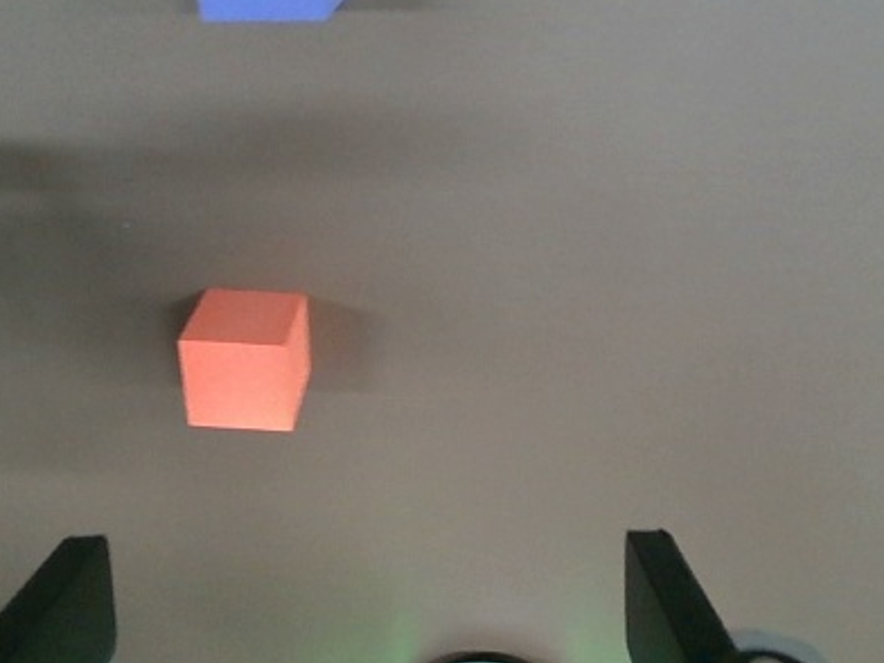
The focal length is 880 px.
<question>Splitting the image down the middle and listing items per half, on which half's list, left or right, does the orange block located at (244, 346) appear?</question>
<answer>left</answer>
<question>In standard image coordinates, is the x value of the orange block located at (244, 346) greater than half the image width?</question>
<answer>no</answer>
